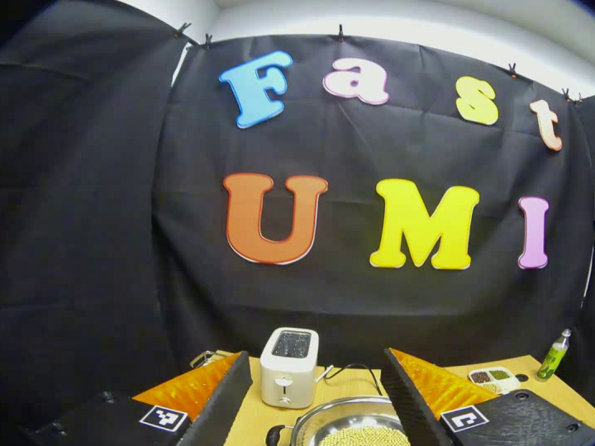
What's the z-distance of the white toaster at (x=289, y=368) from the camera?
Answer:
About 19 in.
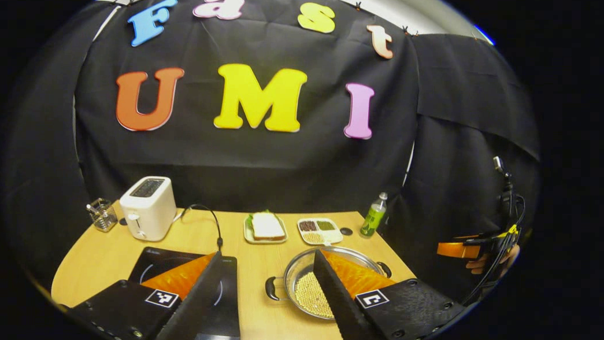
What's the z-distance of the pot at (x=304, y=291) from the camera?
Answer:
About 15 in.
